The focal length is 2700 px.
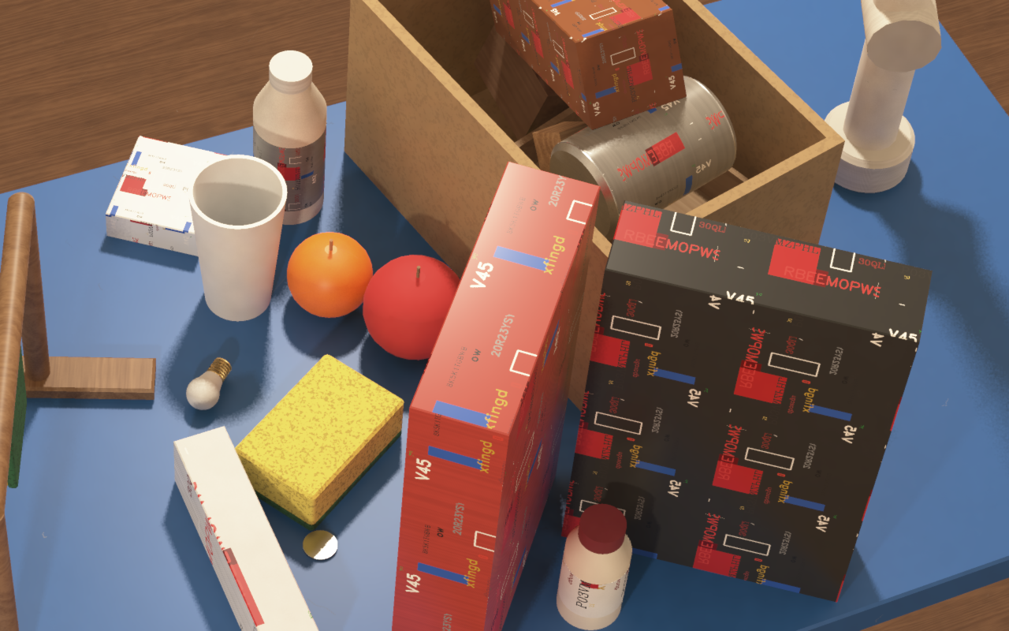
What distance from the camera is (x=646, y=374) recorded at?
1663 millimetres

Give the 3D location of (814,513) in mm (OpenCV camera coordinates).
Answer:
(199, 127, 1732)

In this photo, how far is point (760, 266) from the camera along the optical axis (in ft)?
5.272

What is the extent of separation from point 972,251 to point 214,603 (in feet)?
2.082

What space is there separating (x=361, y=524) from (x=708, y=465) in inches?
9.78

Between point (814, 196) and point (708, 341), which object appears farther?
point (814, 196)

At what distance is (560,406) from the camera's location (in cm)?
174.3

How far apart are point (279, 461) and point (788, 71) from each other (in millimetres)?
566

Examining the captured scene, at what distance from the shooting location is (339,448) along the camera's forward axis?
1.801 m

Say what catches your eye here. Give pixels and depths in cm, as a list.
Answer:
- cup [237,233]: 182.1 cm
- can [650,154]: 179.5 cm

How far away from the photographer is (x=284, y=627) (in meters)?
1.704

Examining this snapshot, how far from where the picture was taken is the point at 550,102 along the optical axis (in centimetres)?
192.6

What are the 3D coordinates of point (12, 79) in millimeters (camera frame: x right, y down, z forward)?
(-558, -267, 3055)

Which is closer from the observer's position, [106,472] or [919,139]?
[106,472]

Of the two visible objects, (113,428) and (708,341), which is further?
(113,428)

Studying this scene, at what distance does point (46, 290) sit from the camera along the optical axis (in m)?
1.916

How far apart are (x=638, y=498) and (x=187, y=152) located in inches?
17.75

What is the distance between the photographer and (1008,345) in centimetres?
195.1
